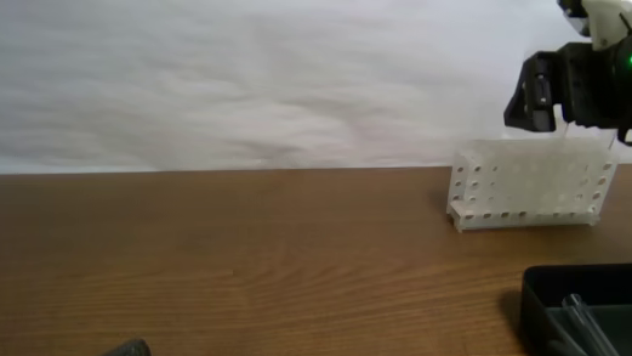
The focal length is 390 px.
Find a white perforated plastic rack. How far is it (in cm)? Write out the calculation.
Location: (529, 184)
Edge pixels: (450, 182), (612, 175)
Size in the image = sqrt((612 - 450)**2 + (182 - 175)**2) = 162 px
True size ~ 18.1 cm
Depth = focal length * true size / size in the image = 390 * 18.1 / 162 = 43.6 cm
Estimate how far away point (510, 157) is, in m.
0.434
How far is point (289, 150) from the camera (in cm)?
61.7
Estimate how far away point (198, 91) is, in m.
0.563
